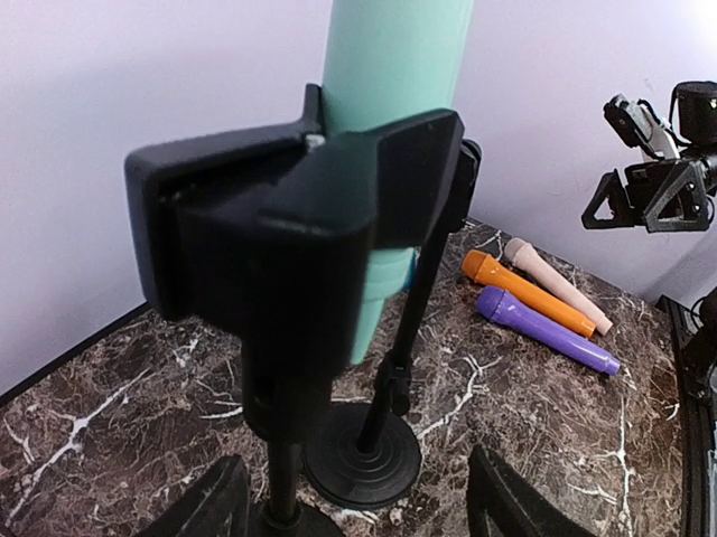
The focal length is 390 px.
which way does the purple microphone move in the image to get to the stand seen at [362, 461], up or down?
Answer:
down
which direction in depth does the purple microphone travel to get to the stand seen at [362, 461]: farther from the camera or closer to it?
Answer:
closer
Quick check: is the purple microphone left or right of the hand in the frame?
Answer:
right
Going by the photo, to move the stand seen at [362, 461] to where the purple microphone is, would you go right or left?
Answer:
right
